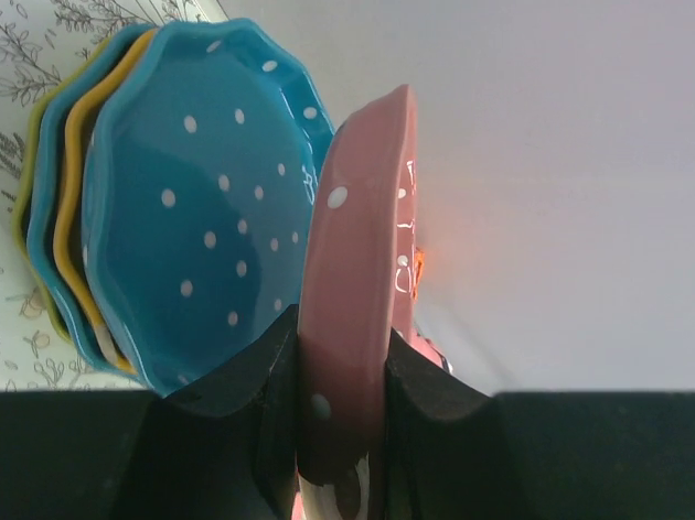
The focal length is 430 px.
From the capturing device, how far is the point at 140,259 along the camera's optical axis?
0.164 meters

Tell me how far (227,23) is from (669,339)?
0.541m

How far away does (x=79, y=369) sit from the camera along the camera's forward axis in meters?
0.226

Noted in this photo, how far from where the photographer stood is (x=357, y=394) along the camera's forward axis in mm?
98

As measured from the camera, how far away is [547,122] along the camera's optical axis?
0.959ft

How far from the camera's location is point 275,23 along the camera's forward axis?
295mm

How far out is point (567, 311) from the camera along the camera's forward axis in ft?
1.668

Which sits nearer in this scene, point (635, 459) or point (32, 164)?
point (635, 459)

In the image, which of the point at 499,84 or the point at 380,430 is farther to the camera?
the point at 499,84

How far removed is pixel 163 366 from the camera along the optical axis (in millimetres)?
175

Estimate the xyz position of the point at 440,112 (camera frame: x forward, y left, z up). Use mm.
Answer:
(317, -68, 107)

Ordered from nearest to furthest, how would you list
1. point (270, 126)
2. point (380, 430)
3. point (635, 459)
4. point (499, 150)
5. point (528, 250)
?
1. point (635, 459)
2. point (380, 430)
3. point (270, 126)
4. point (499, 150)
5. point (528, 250)

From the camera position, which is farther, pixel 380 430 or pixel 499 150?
pixel 499 150

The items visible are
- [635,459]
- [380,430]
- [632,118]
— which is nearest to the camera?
[635,459]

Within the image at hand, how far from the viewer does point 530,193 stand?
1.176ft

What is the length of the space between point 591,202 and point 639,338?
258 mm

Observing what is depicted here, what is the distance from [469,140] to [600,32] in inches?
4.40

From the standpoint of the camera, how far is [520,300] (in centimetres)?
52.5

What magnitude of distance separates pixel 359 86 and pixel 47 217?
0.232 m

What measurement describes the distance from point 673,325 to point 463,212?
0.262 metres

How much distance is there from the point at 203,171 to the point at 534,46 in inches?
7.89

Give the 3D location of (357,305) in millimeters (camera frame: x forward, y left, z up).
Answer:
(104, -2, -11)

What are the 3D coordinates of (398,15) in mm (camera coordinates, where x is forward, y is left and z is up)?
(262, -31, 148)
